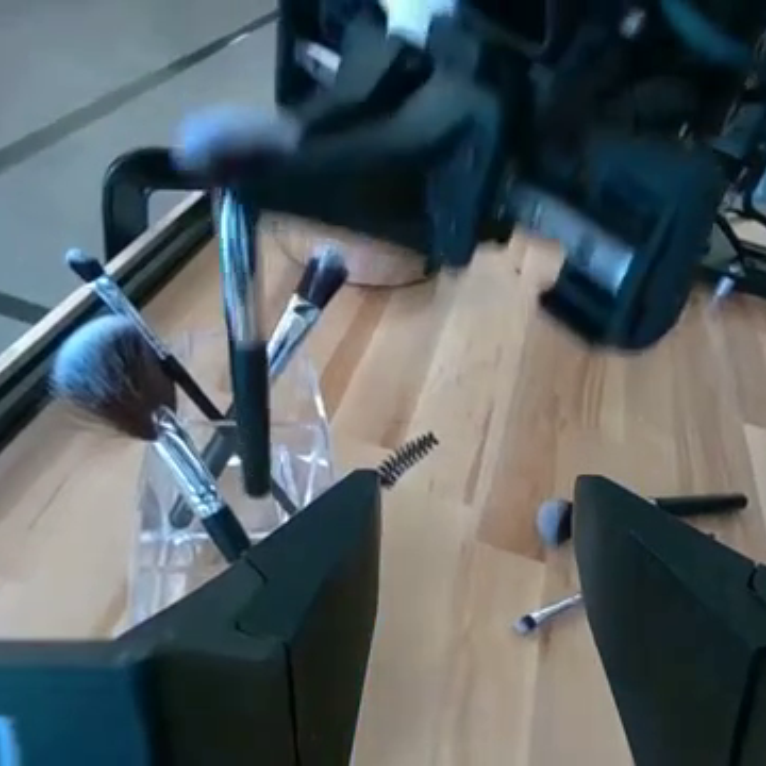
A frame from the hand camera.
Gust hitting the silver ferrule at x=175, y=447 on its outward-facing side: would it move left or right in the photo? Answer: Right
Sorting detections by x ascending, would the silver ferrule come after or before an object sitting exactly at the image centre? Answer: Before
